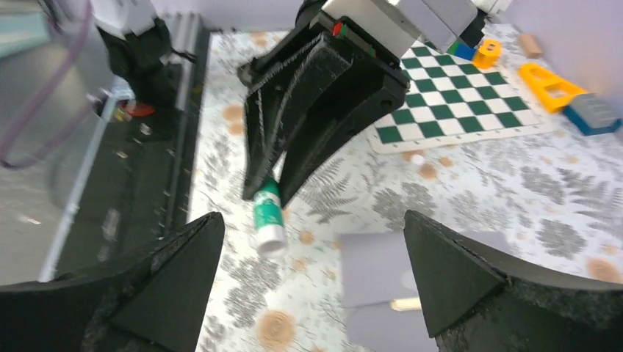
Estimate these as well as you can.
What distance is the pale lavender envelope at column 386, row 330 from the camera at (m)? 0.349 meters.
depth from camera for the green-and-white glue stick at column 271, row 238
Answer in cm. 19.0 centimeters.
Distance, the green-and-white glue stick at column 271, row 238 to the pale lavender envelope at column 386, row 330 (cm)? 23.1 centimeters.
